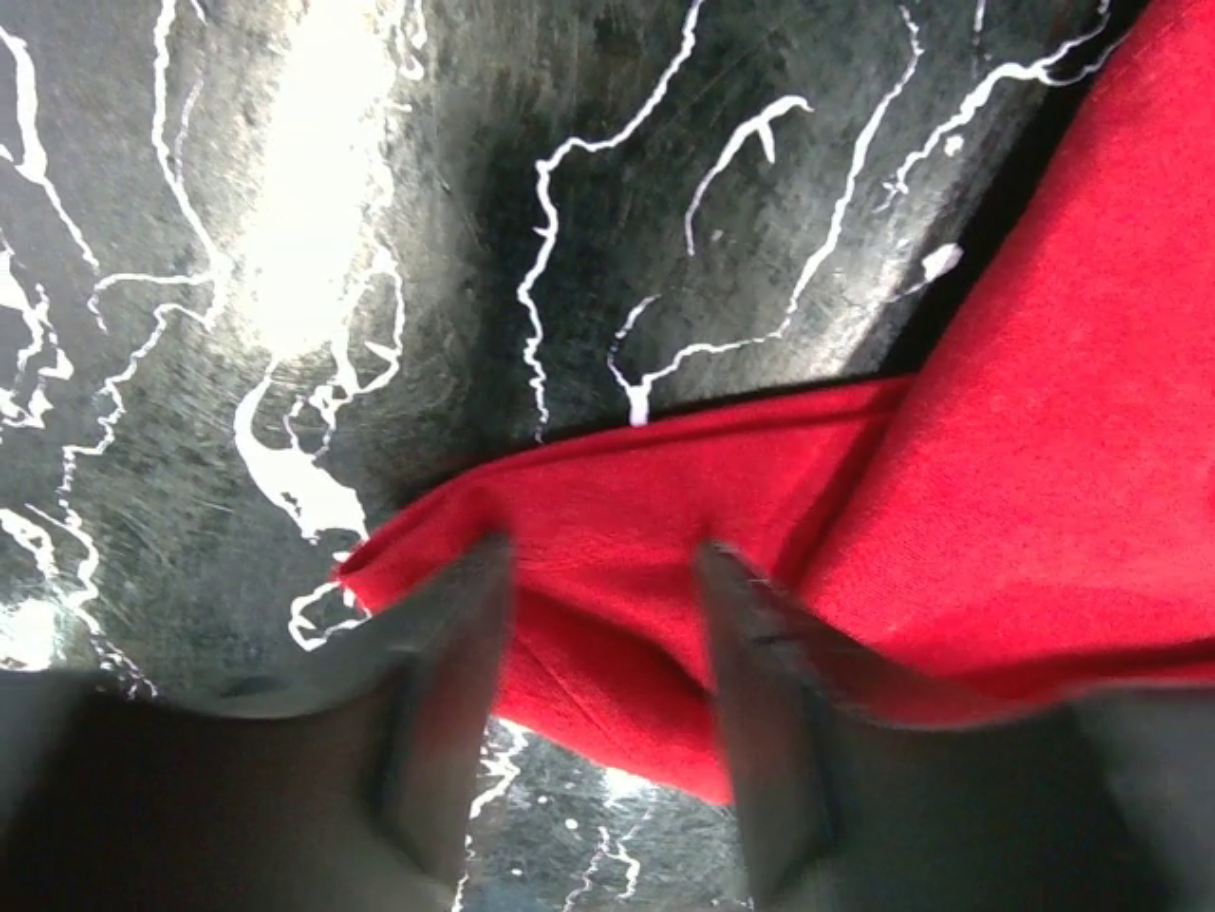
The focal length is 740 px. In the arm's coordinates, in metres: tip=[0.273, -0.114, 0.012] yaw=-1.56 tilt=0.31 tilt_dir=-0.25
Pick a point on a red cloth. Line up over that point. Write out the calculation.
Red cloth: at (1018, 546)
Where the gripper would land: (601, 559)
Error right in the image ≈ 0.082 m
Error up in the image ≈ 0.006 m
Image right, in the arm's axes = (cos(yaw), sin(yaw)) = (cos(-1.56), sin(-1.56)) = (0.011, -1.000)
Image up, in the arm's axes = (-sin(yaw), cos(yaw)) = (1.000, 0.011)
Move = error right · image right + error up · image up = 0.082 · (0.011, -1.000) + 0.006 · (1.000, 0.011) = (0.007, -0.082) m
Goal = tip + move = (0.273, -0.114) + (0.007, -0.082) = (0.280, -0.196) m
Length of the move = √(0.007² + (-0.082)²) = 0.082 m
Lined up to begin with (within 0.02 m)? 0.082 ≥ 0.02, so no
